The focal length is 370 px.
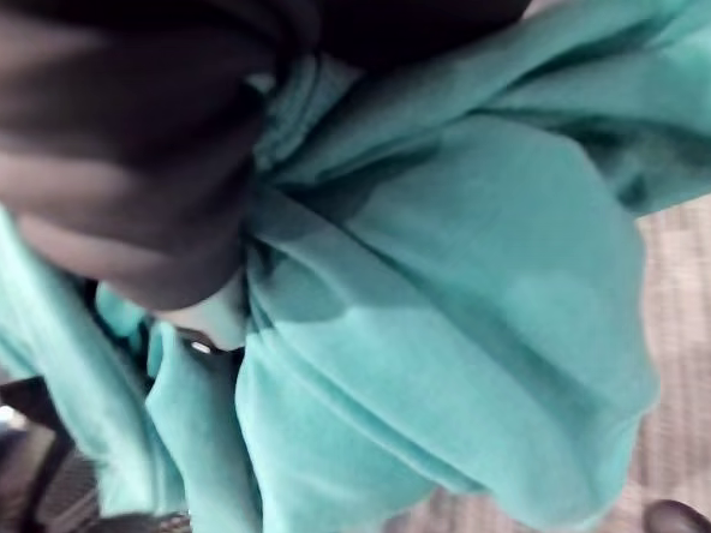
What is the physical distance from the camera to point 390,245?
87 millimetres

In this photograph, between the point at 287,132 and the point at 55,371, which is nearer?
the point at 287,132

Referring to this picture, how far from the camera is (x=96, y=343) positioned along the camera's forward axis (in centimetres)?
11.9

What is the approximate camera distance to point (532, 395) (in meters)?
0.087

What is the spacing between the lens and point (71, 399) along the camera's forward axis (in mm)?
120

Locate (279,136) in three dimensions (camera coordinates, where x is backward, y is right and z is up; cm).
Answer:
(-8.3, -1.7, 2.8)

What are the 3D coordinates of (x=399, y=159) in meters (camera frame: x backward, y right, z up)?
(-0.091, 0.010, 0.025)

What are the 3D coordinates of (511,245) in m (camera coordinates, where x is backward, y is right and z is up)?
(-0.087, 0.035, 0.005)

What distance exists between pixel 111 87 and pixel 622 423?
12.3 cm

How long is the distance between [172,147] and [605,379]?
0.341ft

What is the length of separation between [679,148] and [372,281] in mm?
87

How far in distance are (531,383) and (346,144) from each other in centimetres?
7.0

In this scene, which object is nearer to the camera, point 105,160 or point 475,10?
point 105,160

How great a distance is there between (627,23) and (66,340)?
0.175 meters

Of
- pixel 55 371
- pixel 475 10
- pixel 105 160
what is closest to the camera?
pixel 105 160

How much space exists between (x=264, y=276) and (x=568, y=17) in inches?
3.51

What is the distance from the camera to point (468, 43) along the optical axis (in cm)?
8.8

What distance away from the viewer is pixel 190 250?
7.6cm

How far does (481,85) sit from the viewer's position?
0.285 ft

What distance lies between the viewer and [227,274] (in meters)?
0.086

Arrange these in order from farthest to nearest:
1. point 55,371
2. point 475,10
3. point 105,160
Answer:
point 55,371 > point 475,10 > point 105,160

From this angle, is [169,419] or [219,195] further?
[169,419]

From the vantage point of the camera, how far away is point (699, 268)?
0.644 m
